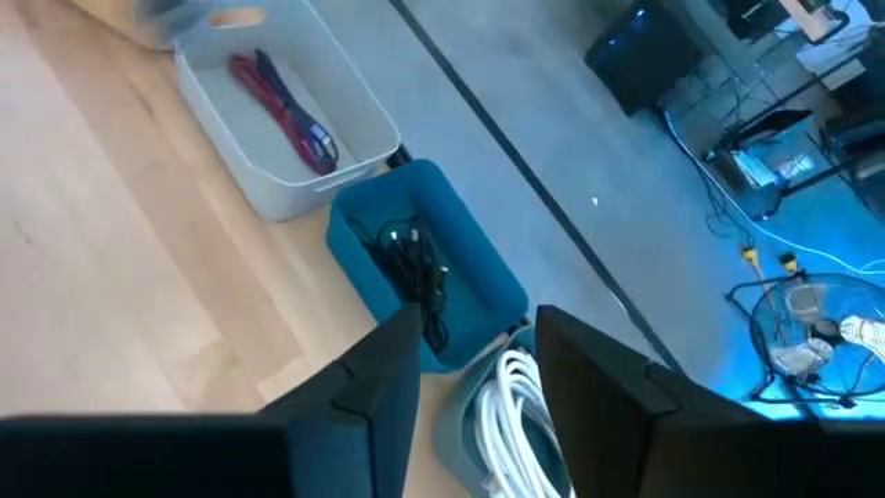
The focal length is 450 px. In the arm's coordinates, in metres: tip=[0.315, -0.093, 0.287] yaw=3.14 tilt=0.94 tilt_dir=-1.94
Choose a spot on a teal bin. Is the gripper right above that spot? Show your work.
Teal bin: pixel (470, 263)
Spot straight below the gripper: (281, 437)
Gap right in the image ≈ 0.163 m
Gap up in the image ≈ 0.177 m
Image right, in the arm's axes = (cos(yaw), sin(yaw)) = (cos(3.14), sin(3.14)) = (-1.000, 0.002)
Image up, in the arm's axes = (-sin(yaw), cos(yaw)) = (-0.002, -1.000)
Move = gap right × image right + gap up × image up = 0.163 × (-1.000, 0.002) + 0.177 × (-0.002, -1.000) = (-0.163, -0.177) m
Goal = tip + move = (0.315, -0.093) + (-0.163, -0.177) = (0.152, -0.270) m
Length of the move = √((-0.163)² + (-0.177)²) = 0.241 m
Lined up (within 0.02 m)? 0.241 ≥ 0.02, so no
